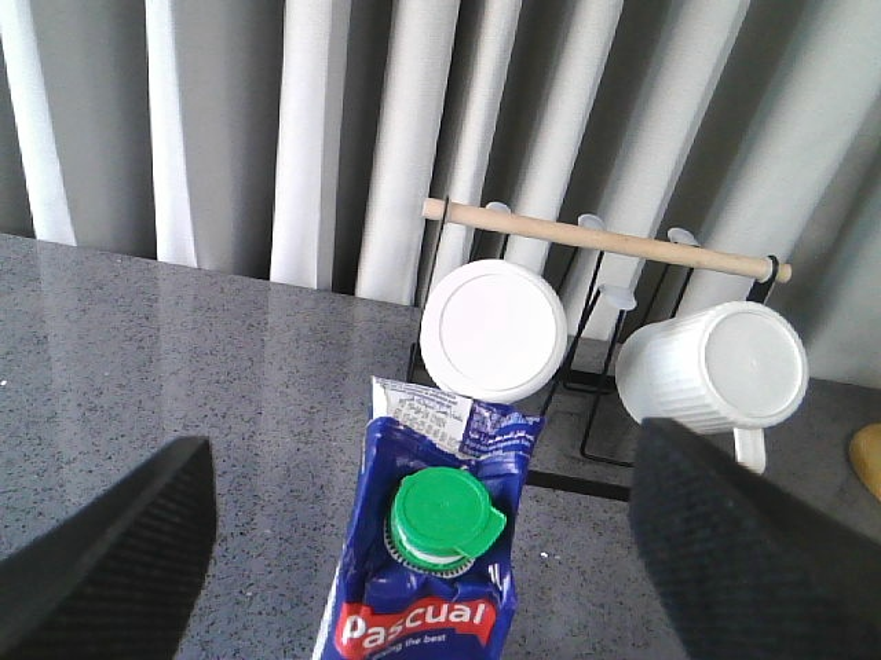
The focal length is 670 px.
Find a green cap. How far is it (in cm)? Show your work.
Pixel: (445, 525)
Endpoints: (397, 547), (483, 488)
Apparent size = √((483 − 397)² + (547 − 488)²) = 104 px
True size ≈ 3.3 cm
Depth = focal length × true size / apparent size = 670 × 3.3 / 104 = 21.3 cm
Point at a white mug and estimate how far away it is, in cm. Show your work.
Pixel: (717, 370)
Endpoints: (633, 334), (797, 405)
Apparent size = √((797 − 633)² + (405 − 334)²) = 179 px
True size ≈ 11.0 cm
Depth = focal length × true size / apparent size = 670 × 11.0 / 179 = 41.2 cm
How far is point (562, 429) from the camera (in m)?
0.54
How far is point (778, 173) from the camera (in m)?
0.52
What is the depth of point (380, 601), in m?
0.21
